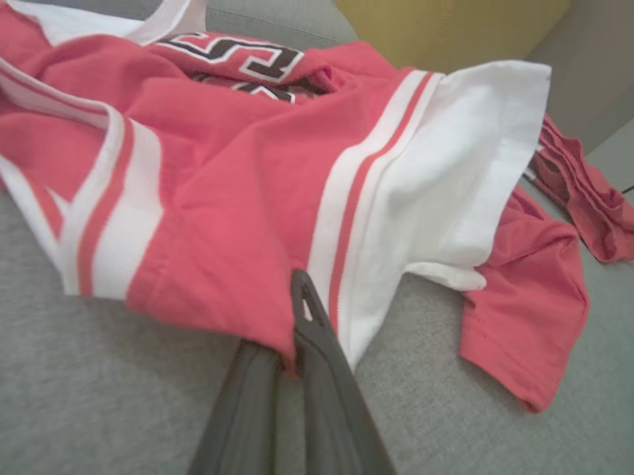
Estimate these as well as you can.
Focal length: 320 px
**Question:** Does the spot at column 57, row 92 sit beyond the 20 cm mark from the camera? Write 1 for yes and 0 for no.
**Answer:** 0

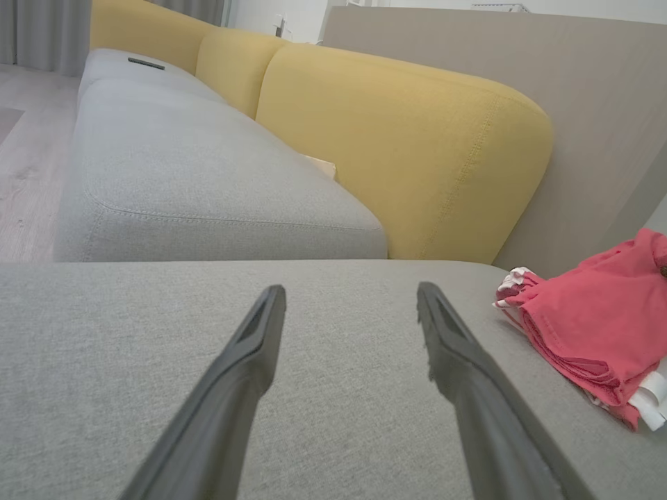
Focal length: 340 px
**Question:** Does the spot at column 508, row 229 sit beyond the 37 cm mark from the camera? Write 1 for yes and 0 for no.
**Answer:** 1

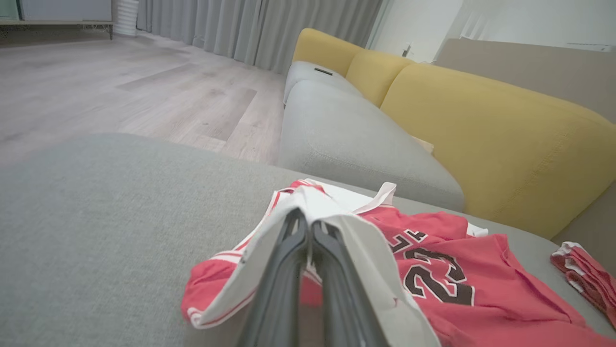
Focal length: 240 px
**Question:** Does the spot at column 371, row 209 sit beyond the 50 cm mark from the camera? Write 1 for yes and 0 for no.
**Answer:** 0

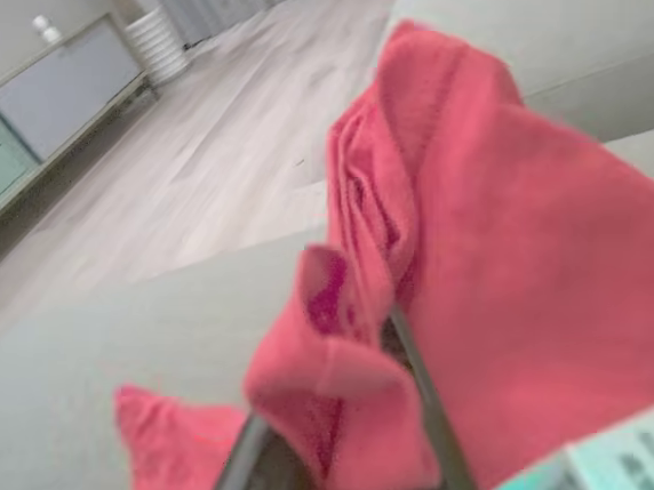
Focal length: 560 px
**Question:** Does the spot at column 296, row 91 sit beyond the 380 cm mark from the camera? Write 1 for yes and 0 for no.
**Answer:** 0

